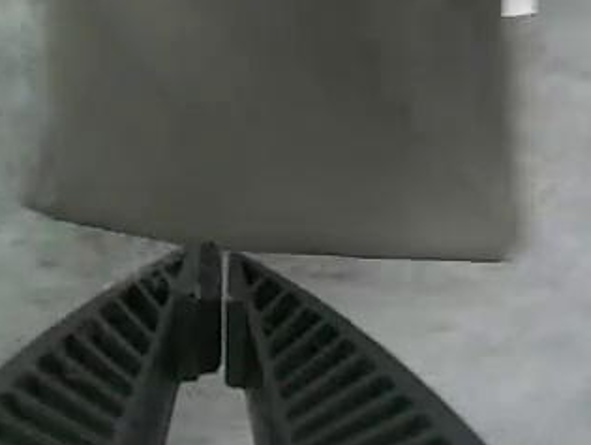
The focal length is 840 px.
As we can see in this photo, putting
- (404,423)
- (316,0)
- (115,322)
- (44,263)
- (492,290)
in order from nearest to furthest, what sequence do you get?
1. (404,423)
2. (115,322)
3. (316,0)
4. (44,263)
5. (492,290)

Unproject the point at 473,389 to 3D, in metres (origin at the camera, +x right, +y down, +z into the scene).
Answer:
(0.066, 0.061, 0.323)

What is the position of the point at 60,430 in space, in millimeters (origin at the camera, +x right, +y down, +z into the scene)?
(-26, 22, 95)

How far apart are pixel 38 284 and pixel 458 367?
0.505ft

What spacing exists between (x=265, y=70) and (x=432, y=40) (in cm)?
5.3

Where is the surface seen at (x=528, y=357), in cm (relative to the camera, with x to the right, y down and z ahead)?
(8.7, 5.0, 32.6)

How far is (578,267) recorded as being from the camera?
32.7 centimetres

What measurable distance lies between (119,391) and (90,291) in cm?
19.1

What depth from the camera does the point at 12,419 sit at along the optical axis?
3.67 inches

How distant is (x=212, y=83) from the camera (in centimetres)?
25.4

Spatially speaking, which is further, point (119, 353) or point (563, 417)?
point (563, 417)

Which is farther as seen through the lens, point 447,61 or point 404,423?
point 447,61

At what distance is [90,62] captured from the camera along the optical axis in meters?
0.251

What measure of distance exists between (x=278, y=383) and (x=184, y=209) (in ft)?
0.518

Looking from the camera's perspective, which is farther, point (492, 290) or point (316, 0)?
point (492, 290)

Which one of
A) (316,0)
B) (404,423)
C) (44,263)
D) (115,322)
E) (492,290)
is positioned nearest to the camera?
(404,423)

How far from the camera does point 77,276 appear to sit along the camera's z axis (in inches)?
11.36

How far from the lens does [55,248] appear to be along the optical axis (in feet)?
0.938

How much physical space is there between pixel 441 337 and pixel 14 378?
0.236 m

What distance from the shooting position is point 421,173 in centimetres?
26.6

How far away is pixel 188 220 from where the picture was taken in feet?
0.850

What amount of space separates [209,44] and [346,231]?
0.237 feet

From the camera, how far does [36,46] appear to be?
0.277m
